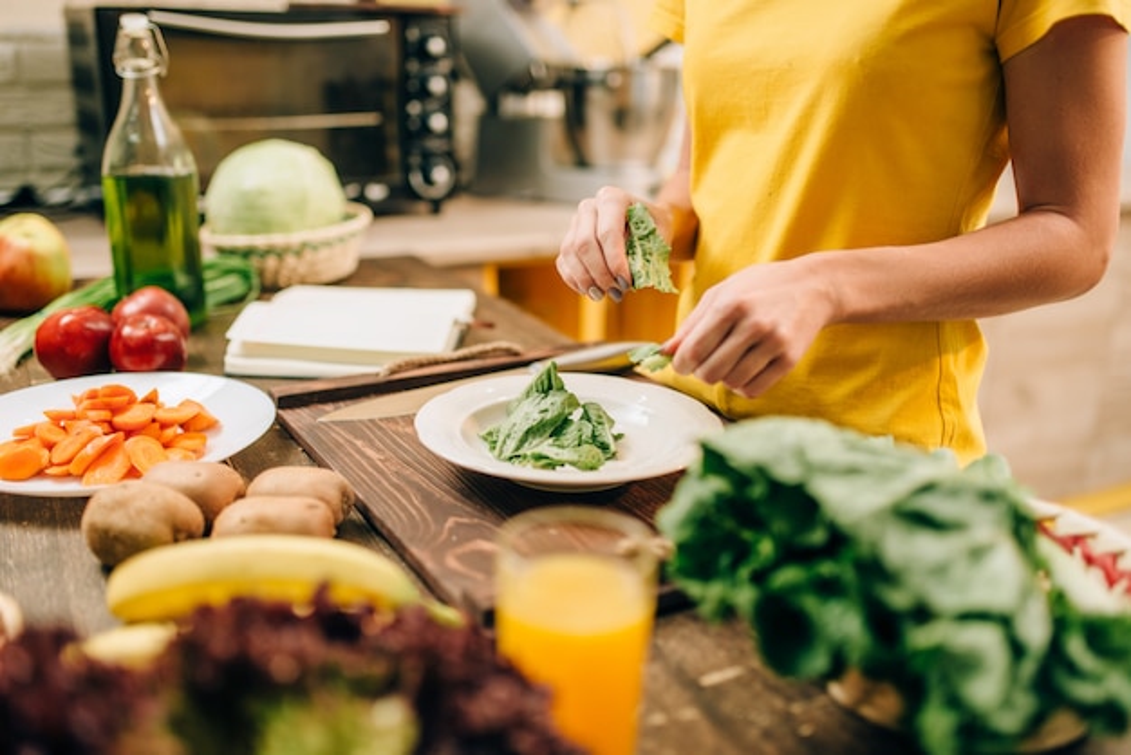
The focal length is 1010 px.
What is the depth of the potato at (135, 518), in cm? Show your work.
Endpoints: (85, 543), (196, 504)
Physical size ≈ 9.7 cm
Size in pixels = √((196 - 85)² + (543 - 504)²) = 118 px
Depth = focal length · physical size / size in pixels = 1010 · 9.7 / 118 = 83.0 cm
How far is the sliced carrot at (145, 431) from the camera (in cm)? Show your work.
Endpoints: (132, 431), (160, 436)
Physical size ≈ 3.1 cm
Size in pixels = √((160 - 132)² + (436 - 431)²) = 28 px
Depth = focal length · physical size / size in pixels = 1010 · 3.1 / 28 = 111.8 cm
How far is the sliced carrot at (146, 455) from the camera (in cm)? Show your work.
Endpoints: (130, 437), (150, 469)
Physical size ≈ 4.0 cm
Size in pixels = √((150 - 130)² + (469 - 437)²) = 38 px
Depth = focal length · physical size / size in pixels = 1010 · 4.0 / 38 = 106.3 cm
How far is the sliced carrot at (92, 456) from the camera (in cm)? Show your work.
Endpoints: (71, 474), (121, 432)
Physical size ≈ 6.7 cm
Size in pixels = √((121 - 71)² + (474 - 432)²) = 65 px
Depth = focal length · physical size / size in pixels = 1010 · 6.7 / 65 = 104.1 cm
